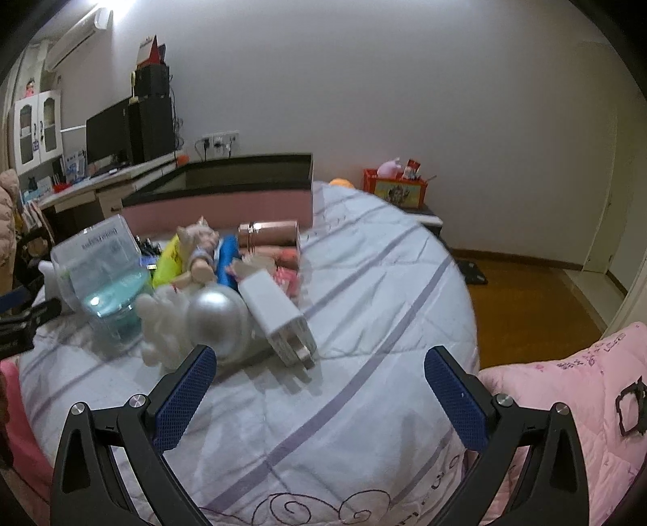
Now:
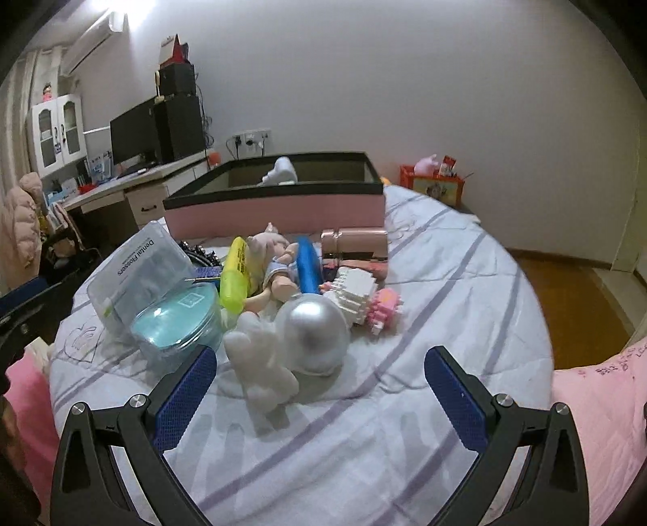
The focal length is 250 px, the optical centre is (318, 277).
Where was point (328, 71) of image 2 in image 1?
[297, 75]
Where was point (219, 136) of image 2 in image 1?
[189, 138]
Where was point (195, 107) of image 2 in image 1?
[168, 109]
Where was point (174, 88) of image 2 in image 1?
[149, 90]
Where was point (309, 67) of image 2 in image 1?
[279, 71]
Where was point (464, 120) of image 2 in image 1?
[430, 125]
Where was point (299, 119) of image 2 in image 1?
[266, 122]
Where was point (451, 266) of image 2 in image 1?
[369, 255]
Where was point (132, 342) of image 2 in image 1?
[85, 318]
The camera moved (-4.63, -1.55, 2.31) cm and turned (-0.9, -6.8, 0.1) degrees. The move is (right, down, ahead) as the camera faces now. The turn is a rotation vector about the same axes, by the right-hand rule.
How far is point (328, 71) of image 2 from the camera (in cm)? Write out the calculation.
Match in image 1: (297, 75)
Lens distortion: too large to triangulate
Depth ≈ 99.1 cm
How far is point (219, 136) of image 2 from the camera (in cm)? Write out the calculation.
Match in image 1: (189, 138)
Lens distortion: too large to triangulate
Depth ≈ 126.5 cm
